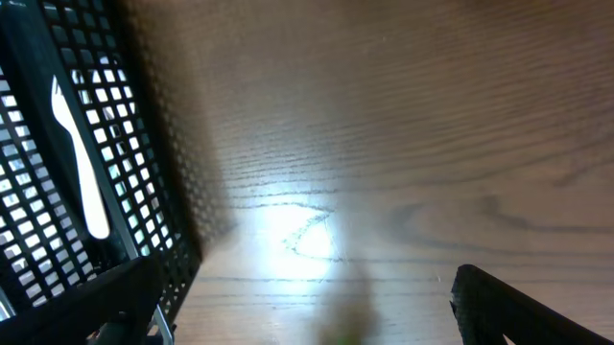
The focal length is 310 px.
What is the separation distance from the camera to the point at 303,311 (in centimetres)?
30.9

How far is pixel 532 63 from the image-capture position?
8.39 inches

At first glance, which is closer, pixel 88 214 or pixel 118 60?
pixel 118 60

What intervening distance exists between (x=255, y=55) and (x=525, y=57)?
0.19 metres

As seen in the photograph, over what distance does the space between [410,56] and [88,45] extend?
8.50 inches

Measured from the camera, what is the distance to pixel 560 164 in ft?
0.76

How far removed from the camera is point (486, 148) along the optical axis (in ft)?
0.77

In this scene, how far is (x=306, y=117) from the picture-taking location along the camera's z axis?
0.806ft

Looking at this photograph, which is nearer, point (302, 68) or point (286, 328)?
point (302, 68)

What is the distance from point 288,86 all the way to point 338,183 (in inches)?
3.47

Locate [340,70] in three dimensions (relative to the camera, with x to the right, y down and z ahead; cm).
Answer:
(2.7, -7.5, 23.1)

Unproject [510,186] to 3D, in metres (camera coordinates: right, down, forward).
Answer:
(0.162, 0.012, 0.242)

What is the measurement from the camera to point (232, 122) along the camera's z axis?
0.837 feet

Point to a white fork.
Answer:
[82, 164]

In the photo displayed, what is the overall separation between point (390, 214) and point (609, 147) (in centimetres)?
16.3

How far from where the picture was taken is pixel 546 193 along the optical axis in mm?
240

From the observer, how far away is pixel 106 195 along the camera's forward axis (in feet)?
0.62
